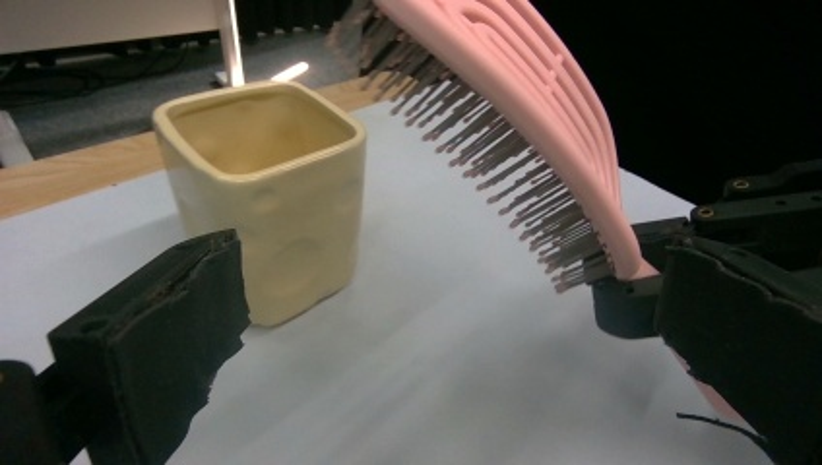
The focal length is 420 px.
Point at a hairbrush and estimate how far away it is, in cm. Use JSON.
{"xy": [470, 59], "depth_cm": 9.2}
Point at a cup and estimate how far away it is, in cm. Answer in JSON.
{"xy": [264, 148], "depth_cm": 25.6}
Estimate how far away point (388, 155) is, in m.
0.40
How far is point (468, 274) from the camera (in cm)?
30.4
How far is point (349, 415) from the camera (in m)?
0.22
